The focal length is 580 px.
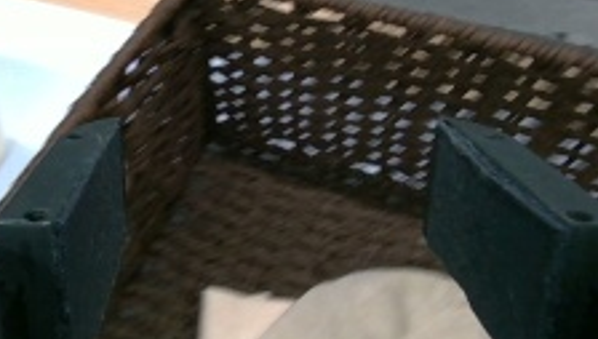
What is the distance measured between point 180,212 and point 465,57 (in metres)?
0.165

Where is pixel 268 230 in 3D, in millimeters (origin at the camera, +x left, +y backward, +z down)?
(17, -312, 32)

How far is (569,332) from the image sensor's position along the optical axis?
0.253ft

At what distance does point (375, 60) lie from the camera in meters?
0.270

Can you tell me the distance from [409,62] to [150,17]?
11.6 cm

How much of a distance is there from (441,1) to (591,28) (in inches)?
13.36

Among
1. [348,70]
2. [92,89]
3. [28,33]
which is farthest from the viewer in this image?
[28,33]

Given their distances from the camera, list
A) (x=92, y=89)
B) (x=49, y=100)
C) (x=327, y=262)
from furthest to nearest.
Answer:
(x=49, y=100) → (x=327, y=262) → (x=92, y=89)

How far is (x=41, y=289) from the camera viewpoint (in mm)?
67

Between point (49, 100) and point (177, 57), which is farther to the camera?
point (49, 100)

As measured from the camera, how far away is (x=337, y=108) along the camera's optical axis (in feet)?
0.993

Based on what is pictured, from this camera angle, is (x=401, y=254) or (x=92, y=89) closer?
(x=92, y=89)

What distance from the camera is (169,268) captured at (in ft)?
0.965

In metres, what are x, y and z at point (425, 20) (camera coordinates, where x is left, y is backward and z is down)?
(-0.053, -0.248, -0.063)

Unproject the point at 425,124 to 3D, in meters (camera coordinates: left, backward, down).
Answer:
(-0.061, -0.293, -0.023)

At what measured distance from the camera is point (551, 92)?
0.254 meters

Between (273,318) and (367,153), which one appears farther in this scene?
(367,153)

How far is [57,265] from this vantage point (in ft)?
0.220

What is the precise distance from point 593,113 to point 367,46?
97 millimetres

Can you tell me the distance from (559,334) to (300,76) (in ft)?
0.749

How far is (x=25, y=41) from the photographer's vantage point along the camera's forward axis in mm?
411

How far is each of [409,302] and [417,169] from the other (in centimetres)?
9.5

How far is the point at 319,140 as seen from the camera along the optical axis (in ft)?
1.077
